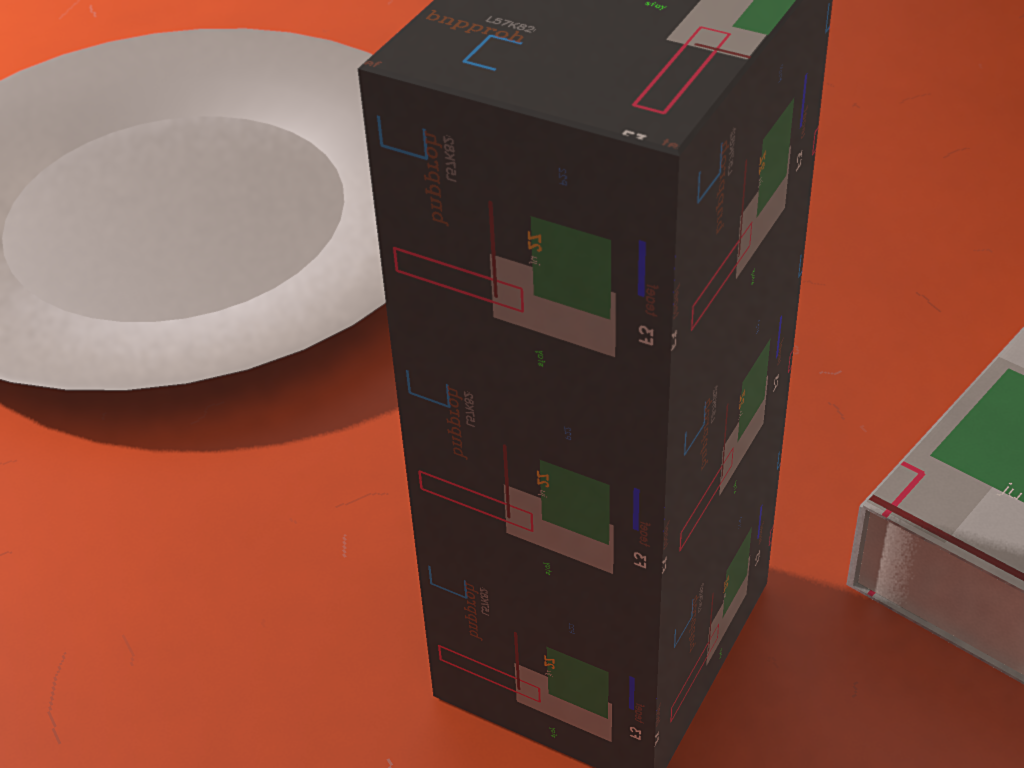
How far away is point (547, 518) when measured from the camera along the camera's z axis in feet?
1.17

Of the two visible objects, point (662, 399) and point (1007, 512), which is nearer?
point (662, 399)

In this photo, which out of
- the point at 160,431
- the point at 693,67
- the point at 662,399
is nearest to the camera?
the point at 693,67

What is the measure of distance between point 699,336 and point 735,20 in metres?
0.06

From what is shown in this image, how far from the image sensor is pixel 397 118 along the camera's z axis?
0.30 m

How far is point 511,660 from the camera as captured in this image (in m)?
0.40

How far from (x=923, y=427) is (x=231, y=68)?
32.3cm

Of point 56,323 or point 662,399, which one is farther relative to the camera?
point 56,323

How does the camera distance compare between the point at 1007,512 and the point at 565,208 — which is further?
the point at 1007,512

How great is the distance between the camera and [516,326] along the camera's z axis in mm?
320

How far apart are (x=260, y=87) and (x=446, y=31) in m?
0.36

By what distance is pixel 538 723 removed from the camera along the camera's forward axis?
0.41 m

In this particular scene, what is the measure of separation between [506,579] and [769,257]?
100 millimetres

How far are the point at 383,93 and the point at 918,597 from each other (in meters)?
0.23

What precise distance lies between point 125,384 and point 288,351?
0.173 feet

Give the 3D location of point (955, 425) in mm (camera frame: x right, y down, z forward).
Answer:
(127, 12, 452)

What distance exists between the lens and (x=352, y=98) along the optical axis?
2.071ft

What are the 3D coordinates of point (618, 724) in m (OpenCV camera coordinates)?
(0.027, 0.085, 0.394)

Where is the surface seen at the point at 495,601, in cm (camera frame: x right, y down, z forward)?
(-0.4, 5.3, 38.7)

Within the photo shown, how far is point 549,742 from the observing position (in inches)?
16.39

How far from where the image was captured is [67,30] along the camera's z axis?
702 mm

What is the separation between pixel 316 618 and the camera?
0.45 metres

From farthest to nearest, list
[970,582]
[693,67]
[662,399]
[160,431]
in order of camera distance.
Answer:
1. [160,431]
2. [970,582]
3. [662,399]
4. [693,67]
